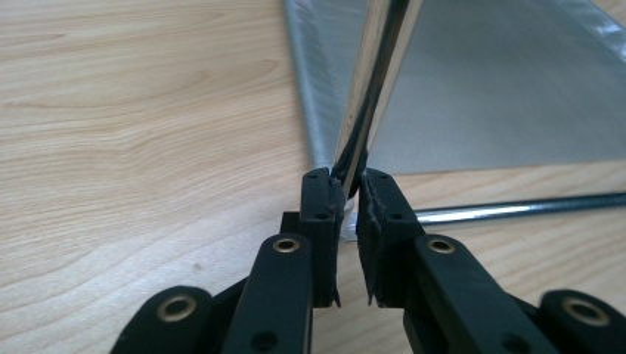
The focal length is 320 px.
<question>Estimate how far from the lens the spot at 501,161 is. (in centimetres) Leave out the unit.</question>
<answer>16.7</answer>
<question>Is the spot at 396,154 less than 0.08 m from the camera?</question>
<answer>No</answer>
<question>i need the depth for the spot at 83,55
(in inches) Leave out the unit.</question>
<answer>7.2</answer>
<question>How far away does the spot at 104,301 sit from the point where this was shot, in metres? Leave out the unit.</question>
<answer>0.111</answer>
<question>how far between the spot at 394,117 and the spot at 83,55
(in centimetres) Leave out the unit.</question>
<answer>18.3</answer>
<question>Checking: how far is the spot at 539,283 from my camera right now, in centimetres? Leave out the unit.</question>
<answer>13.1</answer>
